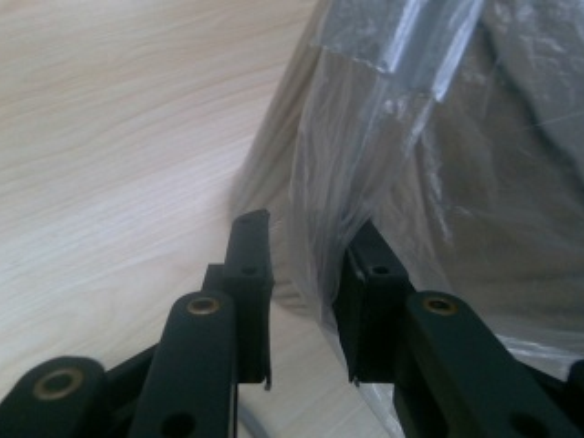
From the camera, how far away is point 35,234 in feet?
0.84

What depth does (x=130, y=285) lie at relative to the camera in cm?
27.2

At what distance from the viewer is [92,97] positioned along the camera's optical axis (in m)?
0.30

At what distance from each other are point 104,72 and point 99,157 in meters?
0.07

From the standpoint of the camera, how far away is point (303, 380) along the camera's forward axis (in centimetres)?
30.1

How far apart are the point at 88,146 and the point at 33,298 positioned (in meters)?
0.12

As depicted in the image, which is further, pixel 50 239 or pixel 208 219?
pixel 208 219

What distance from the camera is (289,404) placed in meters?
0.29

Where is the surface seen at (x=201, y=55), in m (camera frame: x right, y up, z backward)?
(-0.080, 0.144, -0.342)

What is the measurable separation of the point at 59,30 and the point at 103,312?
227 millimetres

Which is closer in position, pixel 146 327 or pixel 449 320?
pixel 449 320

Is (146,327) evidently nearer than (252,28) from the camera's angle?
Yes

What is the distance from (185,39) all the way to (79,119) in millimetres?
119

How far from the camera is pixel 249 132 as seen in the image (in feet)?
1.11

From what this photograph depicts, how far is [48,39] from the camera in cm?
29.4

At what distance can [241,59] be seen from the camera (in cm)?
35.6

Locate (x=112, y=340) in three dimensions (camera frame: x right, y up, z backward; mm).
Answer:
(-123, -83, -259)

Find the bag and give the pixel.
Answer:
[466,181]
